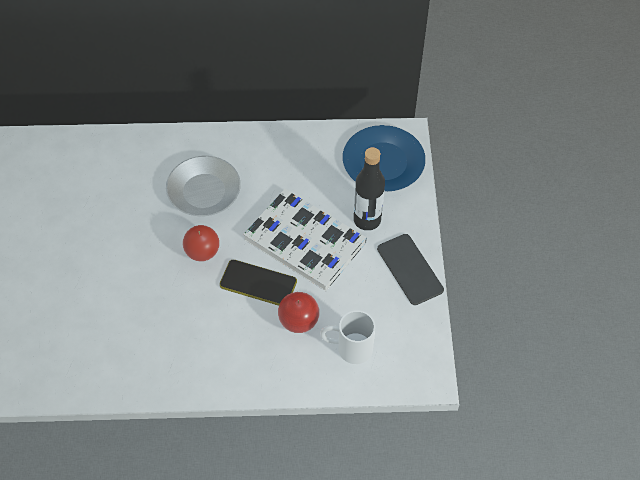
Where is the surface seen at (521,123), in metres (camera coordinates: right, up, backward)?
(0.661, 0.382, -3.469)

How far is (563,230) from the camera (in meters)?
3.24

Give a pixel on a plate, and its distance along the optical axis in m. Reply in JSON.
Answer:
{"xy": [394, 155], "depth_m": 2.359}

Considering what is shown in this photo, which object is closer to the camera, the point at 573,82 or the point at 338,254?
the point at 338,254

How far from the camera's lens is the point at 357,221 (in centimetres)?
224.4

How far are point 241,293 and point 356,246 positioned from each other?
0.26m

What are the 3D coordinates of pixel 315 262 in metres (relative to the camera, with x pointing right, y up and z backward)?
(-0.009, -0.046, -2.186)

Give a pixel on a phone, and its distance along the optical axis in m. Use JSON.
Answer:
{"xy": [410, 269], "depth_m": 2.195}

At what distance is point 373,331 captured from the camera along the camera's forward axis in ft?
6.62

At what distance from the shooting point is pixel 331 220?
2.24m

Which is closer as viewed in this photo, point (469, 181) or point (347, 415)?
point (347, 415)

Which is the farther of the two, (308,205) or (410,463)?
(410,463)

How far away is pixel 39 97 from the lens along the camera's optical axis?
2651 millimetres

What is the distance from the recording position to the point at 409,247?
2224 mm

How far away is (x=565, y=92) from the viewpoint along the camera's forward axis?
3.54m

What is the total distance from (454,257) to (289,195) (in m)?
1.04

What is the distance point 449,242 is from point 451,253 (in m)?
0.04

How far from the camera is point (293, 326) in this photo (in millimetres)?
2073

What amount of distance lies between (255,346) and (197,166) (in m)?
0.46
